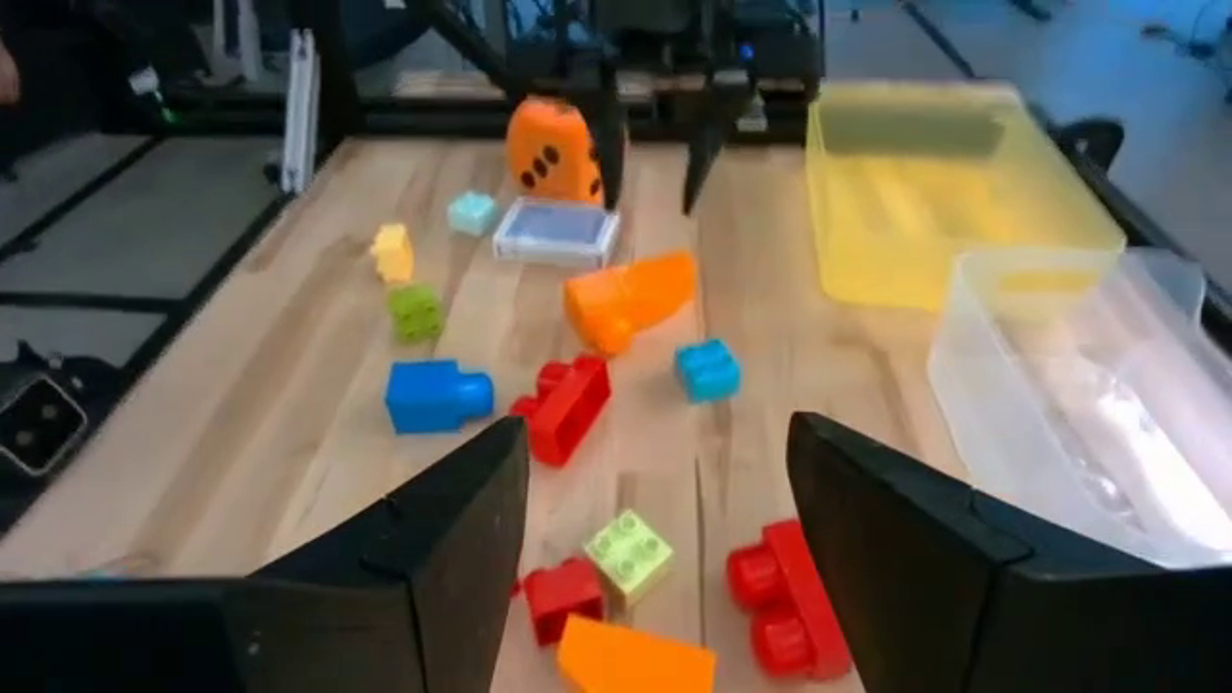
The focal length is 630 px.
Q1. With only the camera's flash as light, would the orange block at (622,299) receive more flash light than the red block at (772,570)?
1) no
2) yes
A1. 1) no

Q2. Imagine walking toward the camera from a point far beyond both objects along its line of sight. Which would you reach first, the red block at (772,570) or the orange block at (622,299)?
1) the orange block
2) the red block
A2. 1) the orange block

